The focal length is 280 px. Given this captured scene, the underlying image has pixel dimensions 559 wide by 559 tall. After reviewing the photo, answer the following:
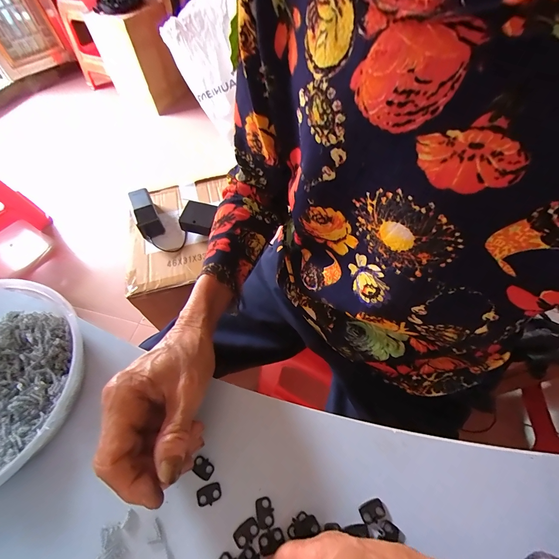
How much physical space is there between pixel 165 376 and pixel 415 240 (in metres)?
0.20

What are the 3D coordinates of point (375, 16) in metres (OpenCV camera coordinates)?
(0.050, -0.135, 0.144)

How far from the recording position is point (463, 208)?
0.17m

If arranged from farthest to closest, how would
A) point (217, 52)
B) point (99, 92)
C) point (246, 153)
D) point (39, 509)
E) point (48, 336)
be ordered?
point (99, 92) → point (217, 52) → point (246, 153) → point (48, 336) → point (39, 509)

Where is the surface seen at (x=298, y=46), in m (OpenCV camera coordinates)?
(0.013, -0.166, 0.199)

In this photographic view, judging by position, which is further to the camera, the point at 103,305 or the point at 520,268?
the point at 103,305

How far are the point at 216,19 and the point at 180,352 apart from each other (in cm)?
125.0

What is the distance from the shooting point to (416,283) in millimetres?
221

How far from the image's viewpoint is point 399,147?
0.564ft

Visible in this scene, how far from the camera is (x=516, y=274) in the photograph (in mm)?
190

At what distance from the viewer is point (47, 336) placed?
26.0 centimetres

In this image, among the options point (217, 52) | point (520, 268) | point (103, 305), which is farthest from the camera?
point (103, 305)

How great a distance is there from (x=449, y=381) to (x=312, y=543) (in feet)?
0.78

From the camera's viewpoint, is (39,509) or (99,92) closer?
(39,509)

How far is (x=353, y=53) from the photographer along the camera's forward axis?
16.3cm

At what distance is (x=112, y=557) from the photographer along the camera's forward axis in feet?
0.65

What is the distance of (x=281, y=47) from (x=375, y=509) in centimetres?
35.3

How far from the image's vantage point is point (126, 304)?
164.4 centimetres

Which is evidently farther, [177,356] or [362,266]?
[362,266]

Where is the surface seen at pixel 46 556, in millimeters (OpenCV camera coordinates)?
(-166, 197, 199)

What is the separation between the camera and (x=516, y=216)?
0.17 m

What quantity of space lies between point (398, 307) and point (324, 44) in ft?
0.67

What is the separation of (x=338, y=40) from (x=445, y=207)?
0.12 meters
